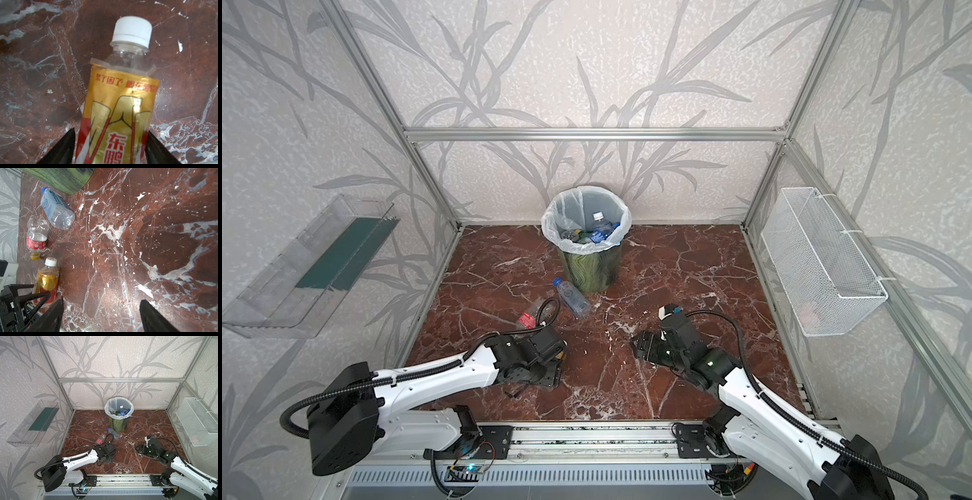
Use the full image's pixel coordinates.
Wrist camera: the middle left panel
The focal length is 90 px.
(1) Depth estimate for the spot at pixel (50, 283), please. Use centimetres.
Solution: 25.6 cm
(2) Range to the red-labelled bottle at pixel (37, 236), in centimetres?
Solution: 29.2 cm
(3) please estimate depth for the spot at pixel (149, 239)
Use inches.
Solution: 6.6 in
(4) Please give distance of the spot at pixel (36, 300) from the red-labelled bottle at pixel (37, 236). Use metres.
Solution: 0.187 m
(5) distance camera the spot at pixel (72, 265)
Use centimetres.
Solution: 26.0 cm
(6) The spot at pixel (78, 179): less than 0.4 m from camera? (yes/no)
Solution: yes
